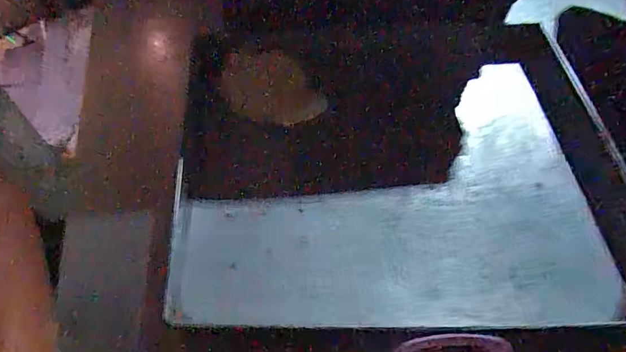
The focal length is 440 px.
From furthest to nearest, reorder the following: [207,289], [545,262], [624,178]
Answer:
[624,178]
[545,262]
[207,289]

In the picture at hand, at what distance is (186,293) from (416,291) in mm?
257

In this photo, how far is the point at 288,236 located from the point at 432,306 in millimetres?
173

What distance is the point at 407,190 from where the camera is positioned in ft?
1.90

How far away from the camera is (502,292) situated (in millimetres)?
537

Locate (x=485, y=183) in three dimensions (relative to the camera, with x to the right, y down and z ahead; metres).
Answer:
(0.213, 0.006, 0.598)

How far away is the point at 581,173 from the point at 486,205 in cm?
18.6

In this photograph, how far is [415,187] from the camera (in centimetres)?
58.3

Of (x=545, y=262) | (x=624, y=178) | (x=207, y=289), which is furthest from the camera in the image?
(x=624, y=178)

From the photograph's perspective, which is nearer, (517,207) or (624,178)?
(517,207)

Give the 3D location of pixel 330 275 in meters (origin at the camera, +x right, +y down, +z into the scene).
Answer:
(0.018, 0.113, 0.529)

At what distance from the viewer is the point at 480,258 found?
555 millimetres

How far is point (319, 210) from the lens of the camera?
551mm

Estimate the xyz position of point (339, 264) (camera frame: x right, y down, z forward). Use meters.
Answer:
(0.029, 0.101, 0.535)

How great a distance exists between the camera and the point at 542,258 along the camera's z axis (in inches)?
22.14

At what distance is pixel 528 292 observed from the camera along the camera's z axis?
0.54 m

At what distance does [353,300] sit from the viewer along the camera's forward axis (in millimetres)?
521

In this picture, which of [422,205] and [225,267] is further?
[422,205]

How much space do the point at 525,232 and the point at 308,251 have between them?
0.849ft

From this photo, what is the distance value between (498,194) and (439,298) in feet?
0.52

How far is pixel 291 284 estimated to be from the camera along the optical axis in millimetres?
525

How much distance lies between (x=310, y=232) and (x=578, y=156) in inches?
15.82

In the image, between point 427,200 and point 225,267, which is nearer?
point 225,267
